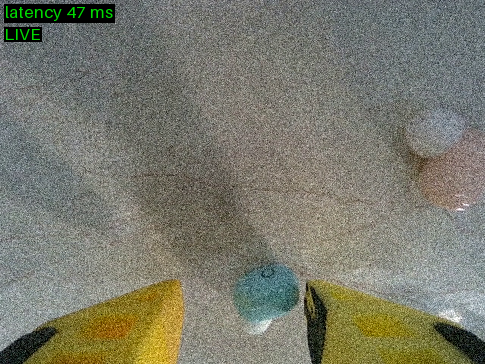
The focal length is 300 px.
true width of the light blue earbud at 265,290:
21 mm
